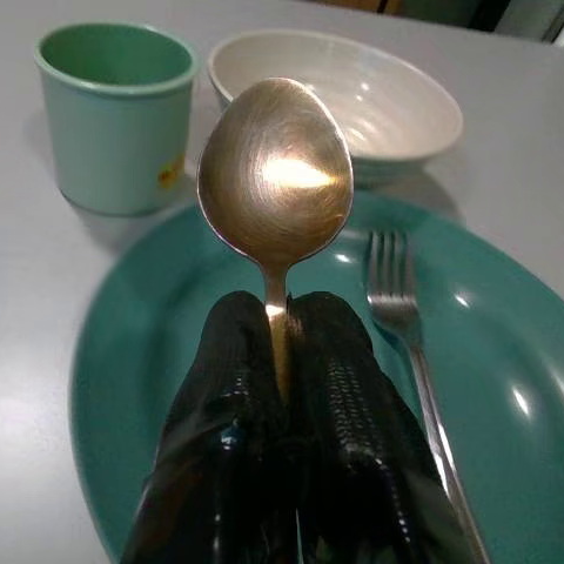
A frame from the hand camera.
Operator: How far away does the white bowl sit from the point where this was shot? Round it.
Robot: 32 centimeters
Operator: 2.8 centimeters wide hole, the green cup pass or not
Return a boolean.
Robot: False
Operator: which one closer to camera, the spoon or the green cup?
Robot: The spoon
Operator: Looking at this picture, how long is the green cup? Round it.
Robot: 10 centimeters
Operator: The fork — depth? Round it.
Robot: 23 centimeters
